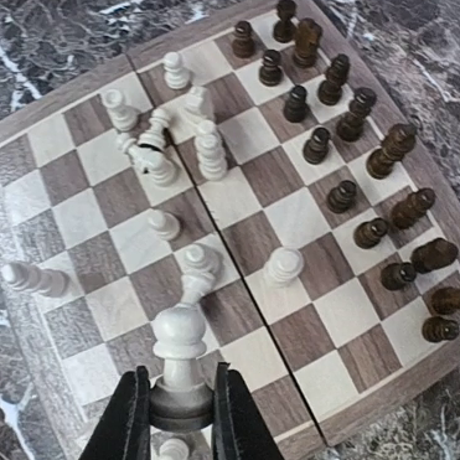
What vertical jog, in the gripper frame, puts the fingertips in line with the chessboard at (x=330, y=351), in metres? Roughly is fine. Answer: 0.09 metres down
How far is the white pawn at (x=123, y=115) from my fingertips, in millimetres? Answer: around 196 millimetres
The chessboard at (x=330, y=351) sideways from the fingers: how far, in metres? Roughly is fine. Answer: 0.08 metres to the right
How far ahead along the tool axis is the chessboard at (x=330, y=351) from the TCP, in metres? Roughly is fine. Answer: around 0.09 metres
